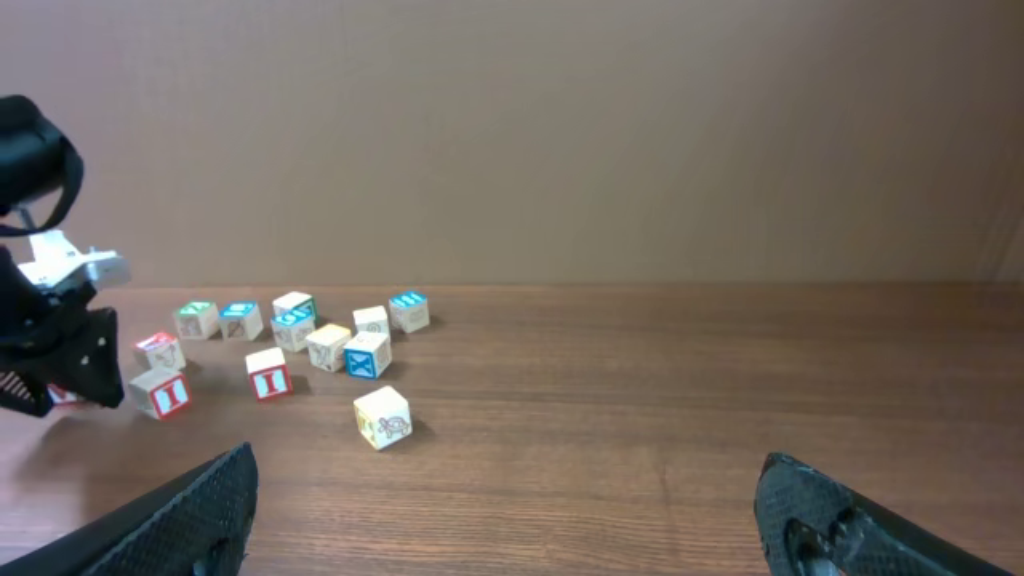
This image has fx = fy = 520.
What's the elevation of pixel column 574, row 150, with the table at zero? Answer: 0.159 meters
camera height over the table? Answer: 0.259 meters
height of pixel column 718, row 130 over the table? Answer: 0.177 meters
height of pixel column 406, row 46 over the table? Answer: 0.271 meters
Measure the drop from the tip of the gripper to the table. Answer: 0.189 meters
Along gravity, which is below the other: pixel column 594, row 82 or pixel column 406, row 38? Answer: Pixel column 594, row 82
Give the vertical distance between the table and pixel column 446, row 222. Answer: 0.078 meters
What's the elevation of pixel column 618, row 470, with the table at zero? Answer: 0.000 meters
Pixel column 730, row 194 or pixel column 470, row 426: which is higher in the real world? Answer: Pixel column 730, row 194
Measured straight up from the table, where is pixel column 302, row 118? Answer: 0.203 meters
